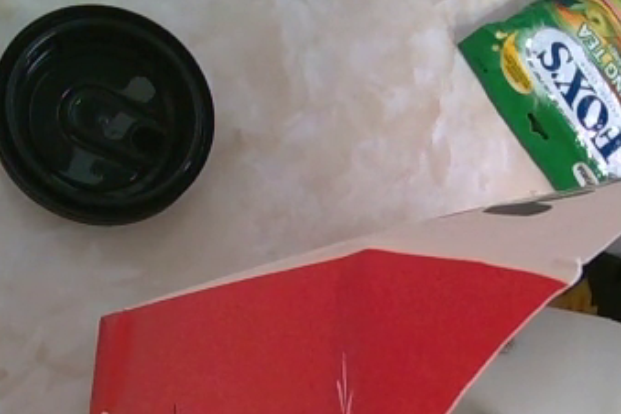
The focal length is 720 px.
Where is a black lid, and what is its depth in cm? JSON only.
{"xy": [103, 118], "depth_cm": 31.2}
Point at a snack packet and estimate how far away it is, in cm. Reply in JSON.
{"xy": [599, 76], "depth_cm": 42.0}
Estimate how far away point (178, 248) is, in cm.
33.7
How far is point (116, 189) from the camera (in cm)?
30.7
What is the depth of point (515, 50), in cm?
41.0
